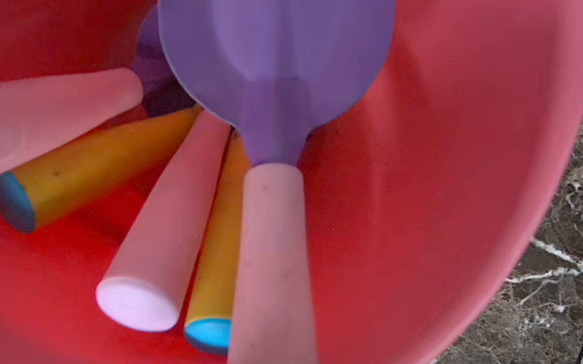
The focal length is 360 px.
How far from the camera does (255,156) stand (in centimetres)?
10.7

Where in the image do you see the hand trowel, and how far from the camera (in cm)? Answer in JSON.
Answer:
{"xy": [273, 13], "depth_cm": 11.4}

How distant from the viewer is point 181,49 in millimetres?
108

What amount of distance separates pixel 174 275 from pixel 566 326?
1.251ft

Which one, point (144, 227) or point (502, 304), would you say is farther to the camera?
point (502, 304)

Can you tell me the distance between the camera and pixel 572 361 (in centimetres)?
34.7

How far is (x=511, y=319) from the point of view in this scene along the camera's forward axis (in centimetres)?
32.9

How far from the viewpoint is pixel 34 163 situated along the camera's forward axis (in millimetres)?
118

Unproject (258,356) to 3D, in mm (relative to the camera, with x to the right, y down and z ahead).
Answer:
(-8, 37, 80)

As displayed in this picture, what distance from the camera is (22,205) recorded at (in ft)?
0.38

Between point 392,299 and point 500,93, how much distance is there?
69 millimetres

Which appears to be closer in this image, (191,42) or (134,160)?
(191,42)

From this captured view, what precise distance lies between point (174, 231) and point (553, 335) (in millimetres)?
374

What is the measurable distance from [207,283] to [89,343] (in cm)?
4.4

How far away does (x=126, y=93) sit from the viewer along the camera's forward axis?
0.15 metres

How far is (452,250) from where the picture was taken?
117 millimetres

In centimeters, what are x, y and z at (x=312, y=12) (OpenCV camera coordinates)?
(0.6, -4.8, 11.5)

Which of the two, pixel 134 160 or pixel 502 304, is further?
pixel 502 304
